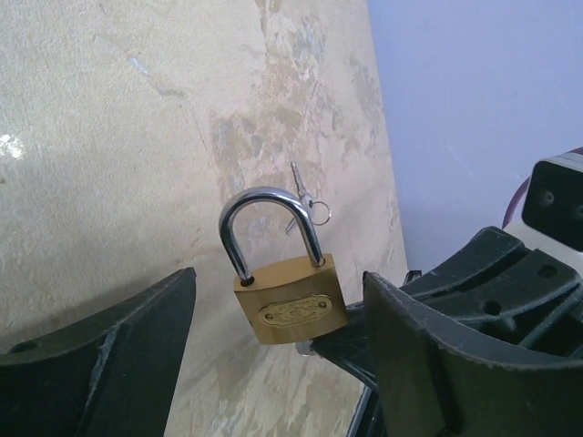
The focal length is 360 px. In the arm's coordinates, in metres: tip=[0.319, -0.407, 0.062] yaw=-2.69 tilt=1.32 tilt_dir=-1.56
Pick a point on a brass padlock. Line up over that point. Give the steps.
Brass padlock: pixel (290, 299)
Going straight down, the gripper lands at: (191, 283)
Offset right in the image: about -0.014 m, ignoring height (the point only appears right of the landing spot because of the viewpoint)
Offset up in the image: about -0.009 m
Image right, in the arm's axes = (cos(yaw), sin(yaw)) = (cos(-2.69), sin(-2.69)) = (-0.900, -0.436)
Image up, in the arm's axes = (-sin(yaw), cos(yaw)) = (0.436, -0.900)
Move = offset right * image right + offset up * image up = -0.014 * (-0.900, -0.436) + (-0.009) * (0.436, -0.900) = (0.009, 0.014) m
Target = tip + move = (0.319, -0.407) + (0.009, 0.014) = (0.328, -0.393) m
Distance to move = sqrt(0.009^2 + 0.014^2) = 0.017 m
Lined up already (within 0.02 m)? 0.017 < 0.02, so yes
